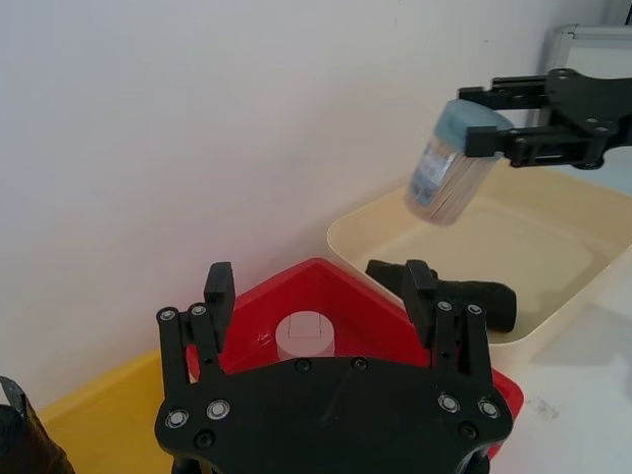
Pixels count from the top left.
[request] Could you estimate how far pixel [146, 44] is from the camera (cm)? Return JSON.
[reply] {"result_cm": 29.8}
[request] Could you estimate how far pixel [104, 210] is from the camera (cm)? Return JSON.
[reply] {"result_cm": 32.3}
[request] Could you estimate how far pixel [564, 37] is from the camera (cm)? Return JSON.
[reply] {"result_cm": 70.9}
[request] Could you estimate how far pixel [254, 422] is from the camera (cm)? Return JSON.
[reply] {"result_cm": 10.3}
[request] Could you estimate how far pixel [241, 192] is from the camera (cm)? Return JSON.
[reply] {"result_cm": 40.8}
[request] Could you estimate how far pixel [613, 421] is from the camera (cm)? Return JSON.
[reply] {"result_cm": 36.4}
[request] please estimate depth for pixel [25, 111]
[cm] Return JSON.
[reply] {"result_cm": 26.4}
